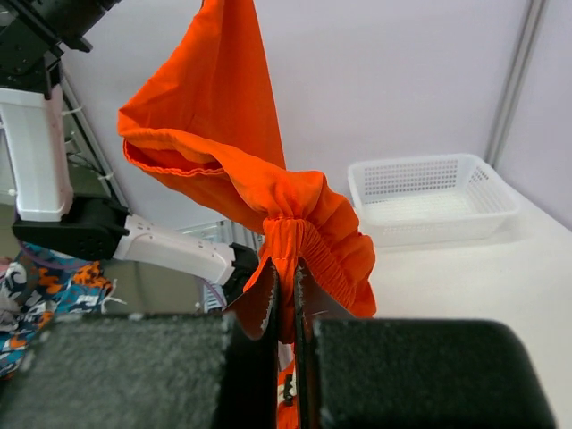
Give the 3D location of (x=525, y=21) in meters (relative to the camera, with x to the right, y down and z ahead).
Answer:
(0.559, -0.454, 0.775)

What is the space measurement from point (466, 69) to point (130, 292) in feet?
3.195

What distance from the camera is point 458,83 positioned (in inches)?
33.69

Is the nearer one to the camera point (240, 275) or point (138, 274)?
point (240, 275)

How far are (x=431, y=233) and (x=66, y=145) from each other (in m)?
0.835

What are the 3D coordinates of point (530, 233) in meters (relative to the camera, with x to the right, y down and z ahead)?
(0.580, 0.040, 0.794)

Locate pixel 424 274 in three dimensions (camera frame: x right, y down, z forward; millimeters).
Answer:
(301, 126, 741)

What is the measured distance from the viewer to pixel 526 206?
34.11 inches

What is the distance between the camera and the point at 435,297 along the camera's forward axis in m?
0.694

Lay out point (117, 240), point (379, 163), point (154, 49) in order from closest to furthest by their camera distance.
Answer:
point (117, 240)
point (154, 49)
point (379, 163)

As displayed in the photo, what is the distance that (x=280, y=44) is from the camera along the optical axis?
2.355ft

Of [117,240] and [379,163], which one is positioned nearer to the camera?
[117,240]

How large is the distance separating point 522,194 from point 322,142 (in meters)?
0.563

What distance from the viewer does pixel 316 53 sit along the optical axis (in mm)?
742

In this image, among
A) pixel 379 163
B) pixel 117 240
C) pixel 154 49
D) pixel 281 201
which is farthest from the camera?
pixel 379 163

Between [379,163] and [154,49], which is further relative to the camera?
[379,163]

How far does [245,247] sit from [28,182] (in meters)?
0.356

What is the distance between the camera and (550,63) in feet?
2.437

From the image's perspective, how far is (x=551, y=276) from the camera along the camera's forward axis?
2.284ft

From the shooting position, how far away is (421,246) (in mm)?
807

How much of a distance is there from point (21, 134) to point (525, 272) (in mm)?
907

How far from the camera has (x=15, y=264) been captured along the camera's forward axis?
0.674m

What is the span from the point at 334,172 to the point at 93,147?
1.935 ft
